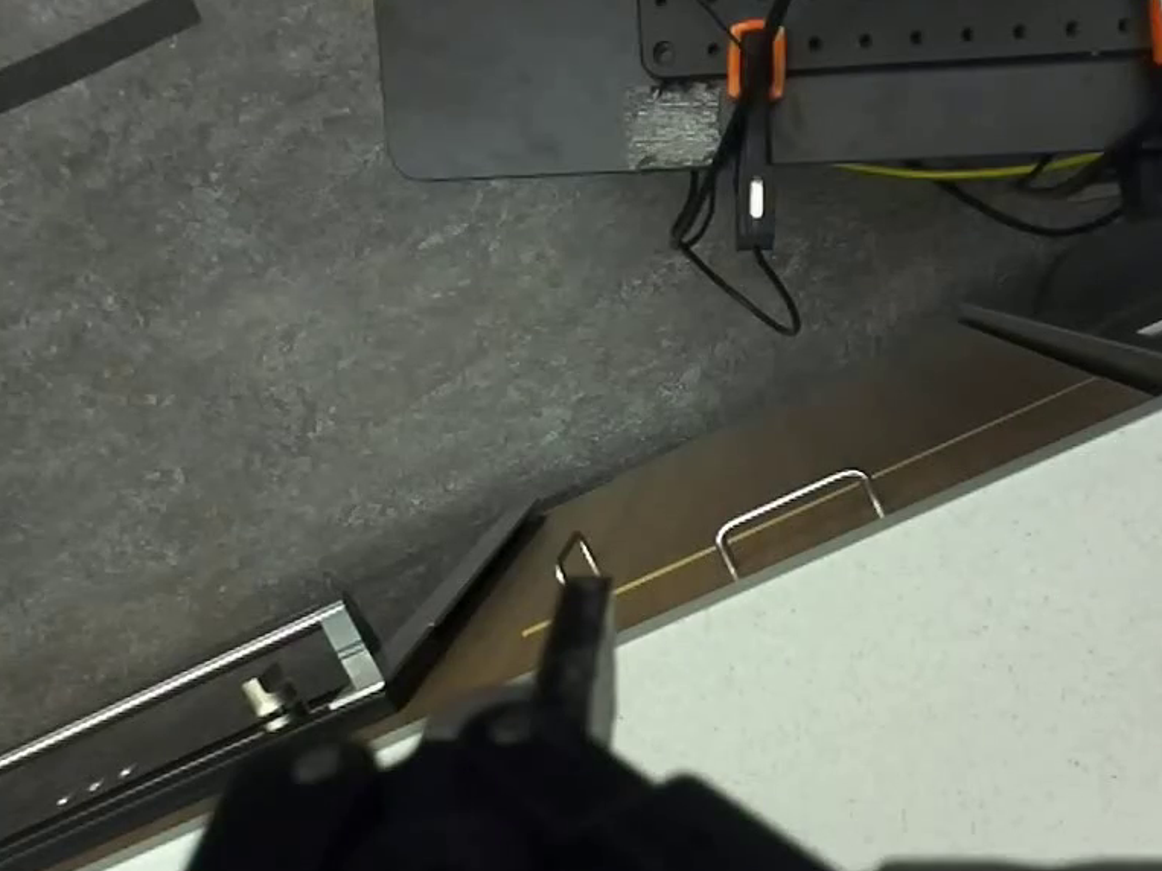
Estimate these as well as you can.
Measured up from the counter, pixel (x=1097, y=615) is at 0.0 inches.
